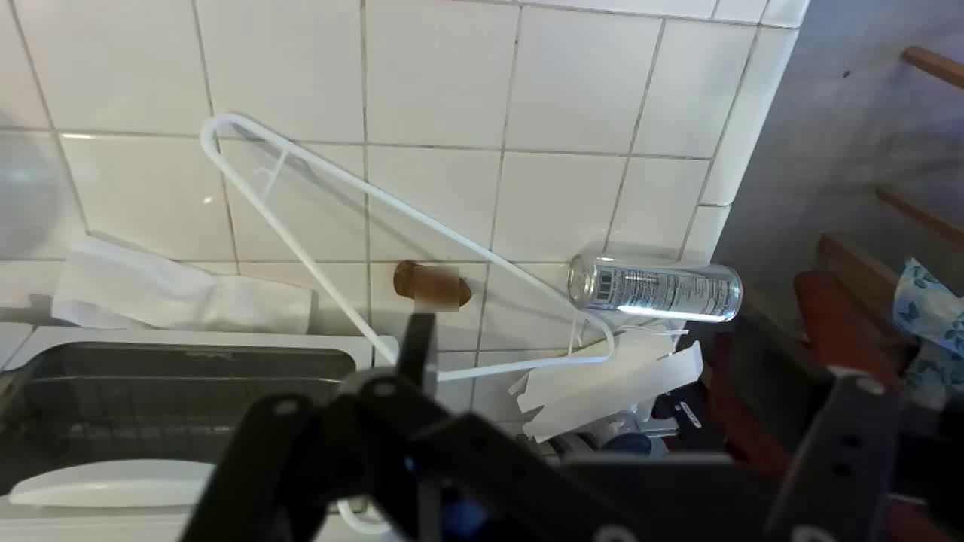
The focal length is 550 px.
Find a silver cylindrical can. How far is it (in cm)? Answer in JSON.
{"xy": [681, 290], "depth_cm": 52.2}
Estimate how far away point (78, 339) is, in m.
0.460
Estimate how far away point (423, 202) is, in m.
0.479
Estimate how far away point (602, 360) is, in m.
0.581
